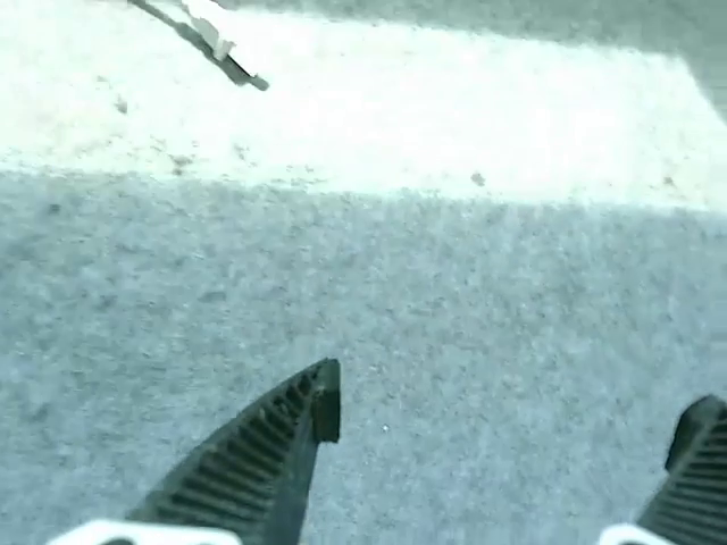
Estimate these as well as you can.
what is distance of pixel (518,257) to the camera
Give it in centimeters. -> 26.9 centimeters
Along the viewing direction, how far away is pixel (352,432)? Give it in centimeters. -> 23.3 centimeters
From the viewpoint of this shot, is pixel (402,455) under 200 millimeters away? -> No
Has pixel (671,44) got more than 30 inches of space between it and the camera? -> No
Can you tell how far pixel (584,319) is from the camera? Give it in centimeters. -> 27.4 centimeters
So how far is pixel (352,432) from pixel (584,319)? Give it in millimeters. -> 137 millimeters
